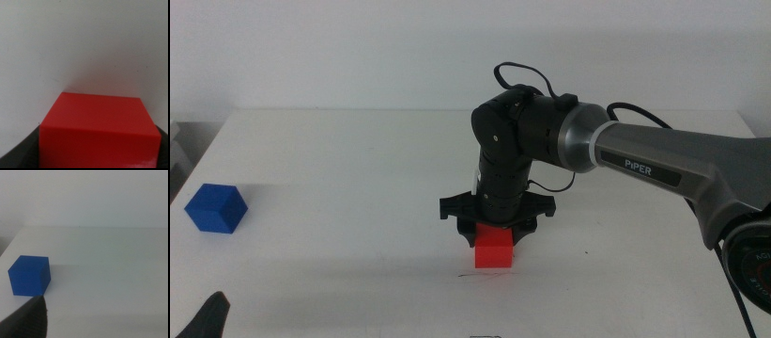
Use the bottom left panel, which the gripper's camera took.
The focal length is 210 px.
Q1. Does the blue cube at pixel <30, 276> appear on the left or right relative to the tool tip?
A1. Left.

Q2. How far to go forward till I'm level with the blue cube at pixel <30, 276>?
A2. Approximately 20.8 cm.

